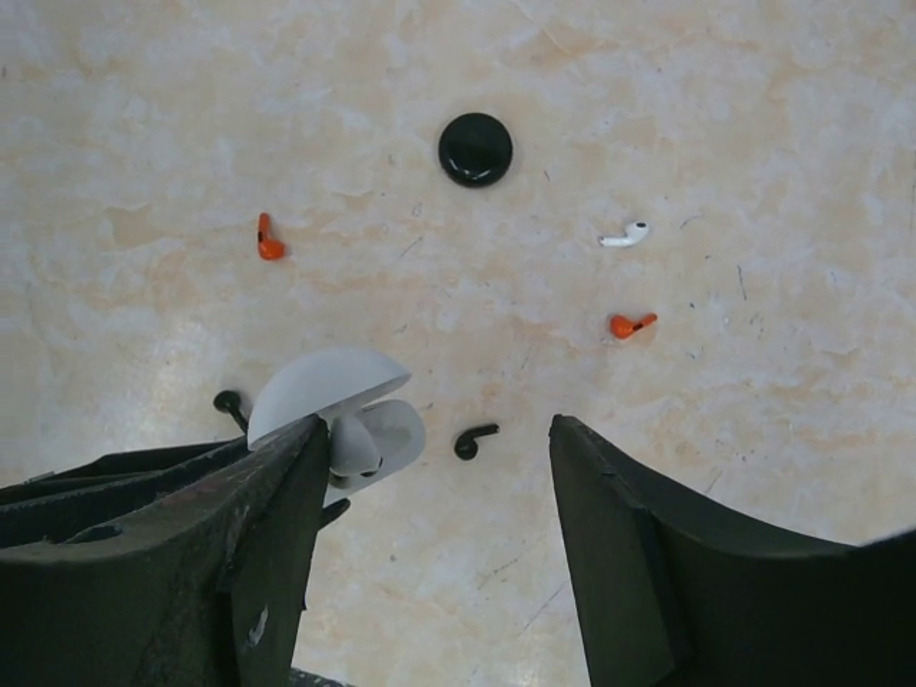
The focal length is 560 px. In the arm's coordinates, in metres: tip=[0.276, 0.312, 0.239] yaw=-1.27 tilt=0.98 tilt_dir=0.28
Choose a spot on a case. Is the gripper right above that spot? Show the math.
Case: at (375, 431)
Where the gripper would land: (438, 416)
Gap right in the image ≈ -0.018 m
Gap up in the image ≈ -0.002 m
Image right, in the arm's axes = (cos(yaw), sin(yaw)) = (cos(-1.27), sin(-1.27)) = (0.296, -0.955)
Image up, in the arm's axes = (-sin(yaw), cos(yaw)) = (0.955, 0.296)
Move = gap right · image right + gap up · image up = -0.018 · (0.296, -0.955) + (-0.002) · (0.955, 0.296) = (-0.007, 0.017) m
Target = tip + move = (0.276, 0.312) + (-0.007, 0.017) = (0.269, 0.329) m
Distance to move = √((-0.007)² + 0.017²) = 0.018 m
Lined up (within 0.02 m)? 0.018 < 0.02, so yes
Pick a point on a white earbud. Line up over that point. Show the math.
White earbud: at (347, 442)
Where the gripper would land: (438, 416)
Gap right in the image ≈ -0.026 m
Gap up in the image ≈ -0.005 m
Image right, in the arm's axes = (cos(yaw), sin(yaw)) = (cos(-1.27), sin(-1.27)) = (0.296, -0.955)
Image up, in the arm's axes = (-sin(yaw), cos(yaw)) = (0.955, 0.296)
Move = gap right · image right + gap up · image up = -0.026 · (0.296, -0.955) + (-0.005) · (0.955, 0.296) = (-0.012, 0.023) m
Target = tip + move = (0.276, 0.312) + (-0.012, 0.023) = (0.264, 0.335) m
Distance to move = √((-0.012)² + 0.023²) = 0.026 m
Lined up before moving (within 0.02 m)? 0.026 ≥ 0.02, so no
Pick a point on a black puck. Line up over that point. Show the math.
Black puck: at (475, 150)
Where the gripper would land: (438, 416)
Gap right in the image ≈ 0.022 m
Gap up in the image ≈ 0.170 m
Image right, in the arm's axes = (cos(yaw), sin(yaw)) = (cos(-1.27), sin(-1.27)) = (0.296, -0.955)
Image up, in the arm's axes = (-sin(yaw), cos(yaw)) = (0.955, 0.296)
Move = gap right · image right + gap up · image up = 0.022 · (0.296, -0.955) + 0.170 · (0.955, 0.296) = (0.169, 0.029) m
Target = tip + move = (0.276, 0.312) + (0.169, 0.029) = (0.445, 0.341) m
Distance to move = √(0.169² + 0.029²) = 0.171 m
Lined up before moving (within 0.02 m)? 0.171 ≥ 0.02, so no
